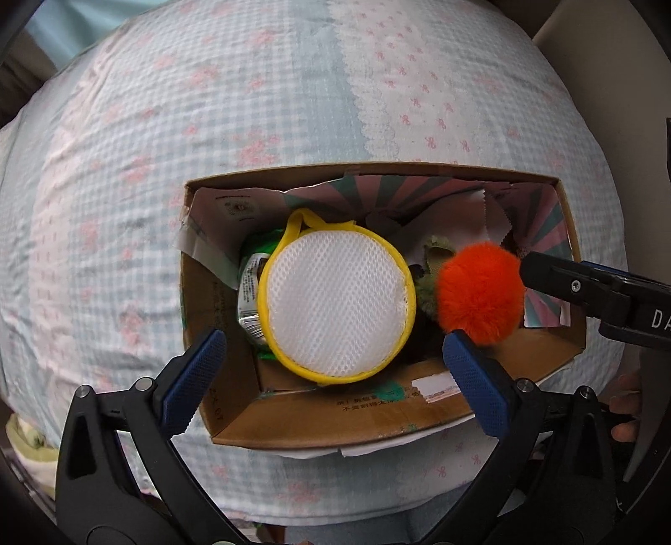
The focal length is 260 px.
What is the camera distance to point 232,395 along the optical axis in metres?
0.158

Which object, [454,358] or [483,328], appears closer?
[454,358]

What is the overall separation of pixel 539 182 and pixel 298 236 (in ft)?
0.701

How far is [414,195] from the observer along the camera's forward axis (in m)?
0.191

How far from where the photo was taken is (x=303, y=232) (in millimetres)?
173

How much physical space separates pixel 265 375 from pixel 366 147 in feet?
0.823

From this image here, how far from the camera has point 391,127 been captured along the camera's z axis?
10.41 inches

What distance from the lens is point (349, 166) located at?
0.153 meters

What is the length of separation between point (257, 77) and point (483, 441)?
1.746ft

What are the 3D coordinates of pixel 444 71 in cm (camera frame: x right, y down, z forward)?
(15.8, -27.3, 28.4)

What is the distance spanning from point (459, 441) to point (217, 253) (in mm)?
315

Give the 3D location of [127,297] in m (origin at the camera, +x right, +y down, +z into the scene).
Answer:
(-0.233, 0.046, 0.218)

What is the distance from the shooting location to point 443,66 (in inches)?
11.22

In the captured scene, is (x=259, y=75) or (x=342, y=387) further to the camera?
(x=259, y=75)

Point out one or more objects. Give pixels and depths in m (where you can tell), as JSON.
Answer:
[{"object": "pompom", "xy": [480, 294], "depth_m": 0.144}, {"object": "checked bedsheet", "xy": [252, 105], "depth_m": 0.256}, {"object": "green packet", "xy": [252, 294]}, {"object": "open cardboard box", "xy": [378, 168], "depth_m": 0.158}]

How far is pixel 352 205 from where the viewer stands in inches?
7.91

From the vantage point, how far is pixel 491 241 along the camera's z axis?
0.666 ft

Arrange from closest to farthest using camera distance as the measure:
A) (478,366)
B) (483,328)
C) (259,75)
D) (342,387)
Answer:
(478,366) < (483,328) < (342,387) < (259,75)
